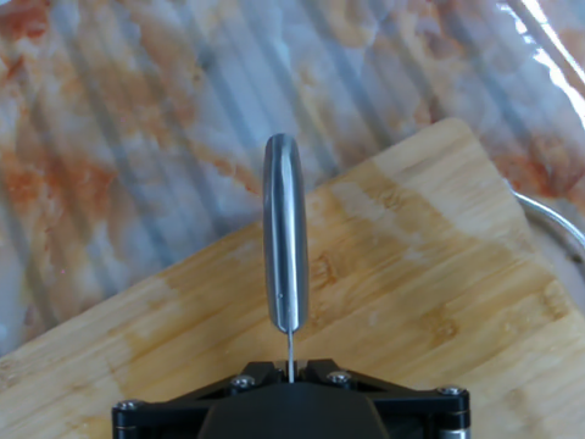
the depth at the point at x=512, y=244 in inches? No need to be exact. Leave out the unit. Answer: 13
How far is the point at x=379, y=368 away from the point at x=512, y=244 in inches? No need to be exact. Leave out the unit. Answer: 4
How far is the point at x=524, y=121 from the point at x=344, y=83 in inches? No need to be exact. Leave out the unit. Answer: 5
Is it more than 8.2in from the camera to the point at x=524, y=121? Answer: yes
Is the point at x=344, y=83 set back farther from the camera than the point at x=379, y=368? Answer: yes
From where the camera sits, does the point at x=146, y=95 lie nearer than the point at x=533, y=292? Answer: no
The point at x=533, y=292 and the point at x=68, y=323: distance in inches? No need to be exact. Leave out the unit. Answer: 11
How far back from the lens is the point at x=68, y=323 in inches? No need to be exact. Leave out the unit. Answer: 13
